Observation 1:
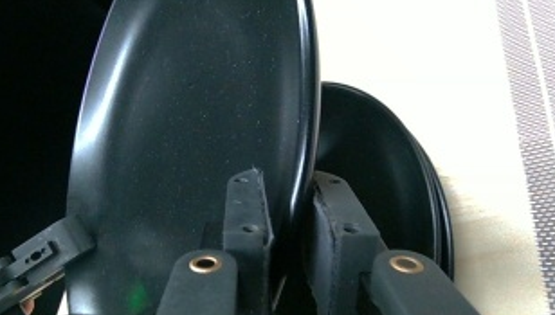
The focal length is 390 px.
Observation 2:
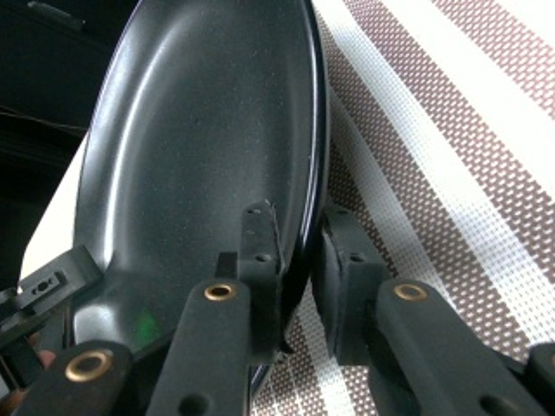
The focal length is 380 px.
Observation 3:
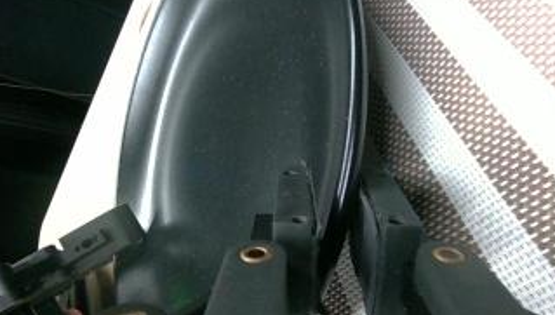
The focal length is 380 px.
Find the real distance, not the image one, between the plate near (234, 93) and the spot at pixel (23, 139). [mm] 1734 mm.
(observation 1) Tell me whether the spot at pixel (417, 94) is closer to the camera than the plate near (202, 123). No.
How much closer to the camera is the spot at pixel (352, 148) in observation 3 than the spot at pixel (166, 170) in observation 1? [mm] 113 mm.
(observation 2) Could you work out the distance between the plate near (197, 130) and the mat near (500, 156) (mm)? 138 mm.
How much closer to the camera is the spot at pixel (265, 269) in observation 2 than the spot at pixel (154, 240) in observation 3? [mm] 147 mm.
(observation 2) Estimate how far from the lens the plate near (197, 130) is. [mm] 194 mm.
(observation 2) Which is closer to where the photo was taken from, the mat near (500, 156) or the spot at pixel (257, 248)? The spot at pixel (257, 248).
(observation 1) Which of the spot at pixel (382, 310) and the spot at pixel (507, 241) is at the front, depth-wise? The spot at pixel (382, 310).
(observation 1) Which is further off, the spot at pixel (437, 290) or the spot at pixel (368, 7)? The spot at pixel (368, 7).
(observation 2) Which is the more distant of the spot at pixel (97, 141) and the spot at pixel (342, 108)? The spot at pixel (97, 141).
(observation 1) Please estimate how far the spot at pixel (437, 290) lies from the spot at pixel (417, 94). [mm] 180 mm.
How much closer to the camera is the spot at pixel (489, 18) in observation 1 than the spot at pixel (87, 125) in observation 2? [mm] 1463 mm.
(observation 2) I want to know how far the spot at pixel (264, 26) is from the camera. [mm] 155 mm.
